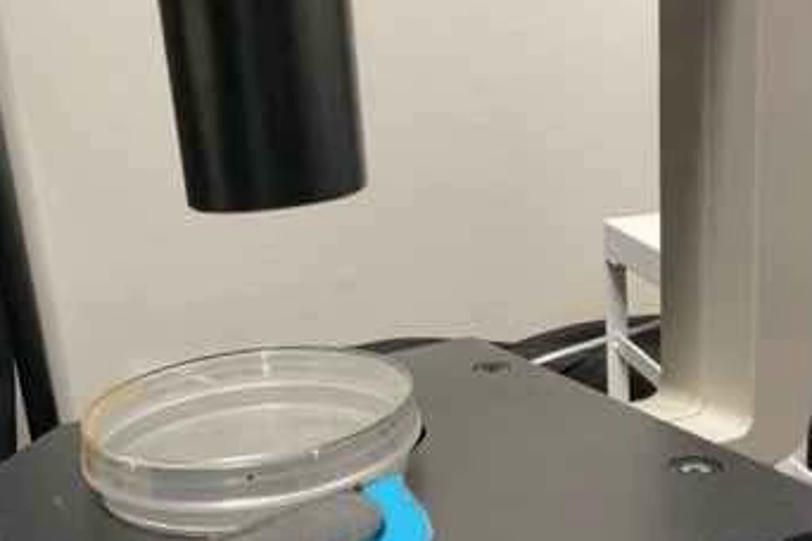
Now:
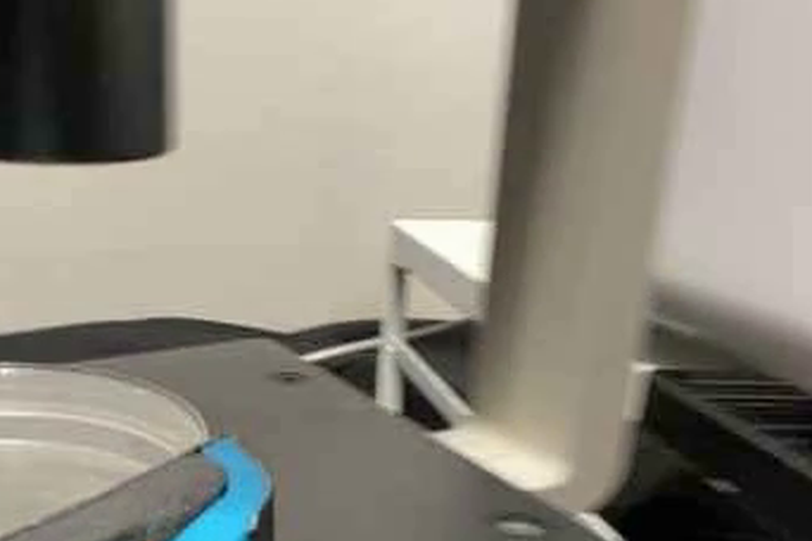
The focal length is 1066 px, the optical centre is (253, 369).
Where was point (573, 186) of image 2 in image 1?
[724, 171]
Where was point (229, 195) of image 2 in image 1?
[448, 218]
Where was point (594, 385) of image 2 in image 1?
[767, 343]
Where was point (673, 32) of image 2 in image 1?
[795, 27]
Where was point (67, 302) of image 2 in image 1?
[306, 335]
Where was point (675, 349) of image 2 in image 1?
out of view
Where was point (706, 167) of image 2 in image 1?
out of view
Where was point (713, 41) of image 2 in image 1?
out of view
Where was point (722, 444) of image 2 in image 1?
out of view
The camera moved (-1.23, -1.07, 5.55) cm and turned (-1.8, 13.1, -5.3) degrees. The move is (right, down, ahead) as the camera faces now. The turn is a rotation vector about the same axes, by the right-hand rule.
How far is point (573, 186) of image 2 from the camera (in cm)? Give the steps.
In image 1: (724, 171)
Lens distortion: small
Corrected for the turn = (724, 171) rotated by (1.8, -13.1, 5.3) degrees = (473, 182)
Shift in x = 473 - 573 = -100 px
Pixels from centre = 473 - 253 = 220 px
Depth = (focal length * move right - pixels from centre * move ahead) / shift = (1066 * (-1.23) - 220 * 5.55) / (-100) = (-1311.18 - 1221) / (-100) = -2532.18 / (-100) = 25.3 cm
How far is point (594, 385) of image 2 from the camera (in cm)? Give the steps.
In image 1: (767, 343)
Lens distortion: small
Corrected for the turn = (767, 343) rotated by (1.8, -13.1, 5.3) degrees = (494, 346)
Shift in x = 494 - 594 = -100 px
Pixels from centre = 494 - 253 = 241 px
Depth = (focal length * move right - pixels from centre * move ahead) / shift = (1066 * (-1.23) - 241 * 5.55) / (-100) = (-1311.18 - 1337.55) / (-100) = -2648.73 / (-100) = 26.5 cm
